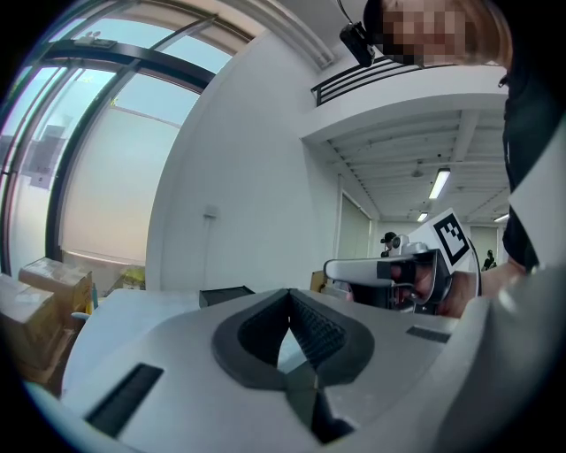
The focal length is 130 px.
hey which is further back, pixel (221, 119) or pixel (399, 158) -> pixel (399, 158)
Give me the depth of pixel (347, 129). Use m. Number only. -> 1.29
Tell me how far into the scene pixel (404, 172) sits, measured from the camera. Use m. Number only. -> 2.02
